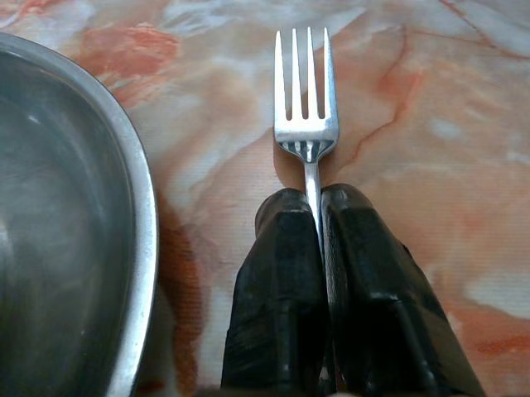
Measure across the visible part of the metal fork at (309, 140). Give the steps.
True size ≈ 2.4 cm
Edges: (276, 140), (337, 140)
Size in the image = 337 − 276 = 61 px
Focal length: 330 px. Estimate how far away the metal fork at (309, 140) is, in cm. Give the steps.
Distance from the camera = focal length × true size / size in the image = 330 × 2.4 / 61 = 13.0 cm
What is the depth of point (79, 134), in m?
0.108
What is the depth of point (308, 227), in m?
0.077
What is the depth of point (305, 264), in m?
0.063
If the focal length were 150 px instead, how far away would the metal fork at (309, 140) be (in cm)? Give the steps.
Distance from the camera = focal length × true size / size in the image = 150 × 2.4 / 61 = 5.9 cm
